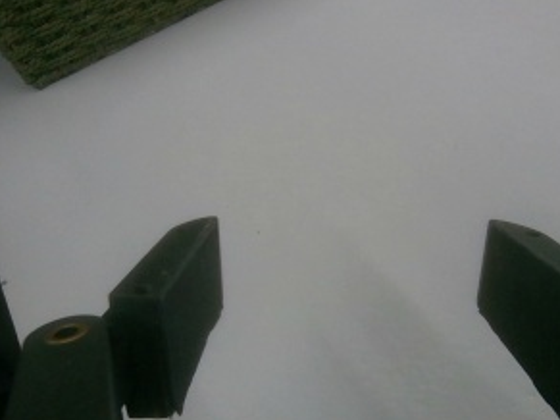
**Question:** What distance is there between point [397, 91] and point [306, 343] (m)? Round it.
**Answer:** 0.18 metres

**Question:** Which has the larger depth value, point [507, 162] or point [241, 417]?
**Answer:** point [507, 162]

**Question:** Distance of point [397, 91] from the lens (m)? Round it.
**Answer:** 0.28 metres

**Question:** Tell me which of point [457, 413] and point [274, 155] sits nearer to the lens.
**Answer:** point [457, 413]

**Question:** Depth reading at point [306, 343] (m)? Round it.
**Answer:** 0.19 metres

